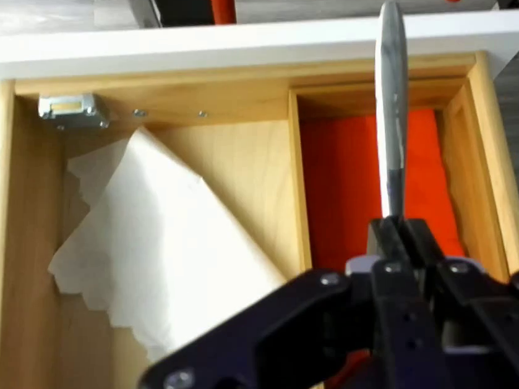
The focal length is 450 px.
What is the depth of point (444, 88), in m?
0.389
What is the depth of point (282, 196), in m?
0.412
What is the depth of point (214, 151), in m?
0.417
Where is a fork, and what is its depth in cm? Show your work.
Location: (393, 105)
Endpoints: (376, 109), (408, 108)
Size in the image = sqrt((408 - 376)**2 + (109 - 108)**2) = 32 px
Physical size ~ 1.1 cm
Distance = focal length * physical size / size in the image = 450 * 1.1 / 32 = 15.5 cm
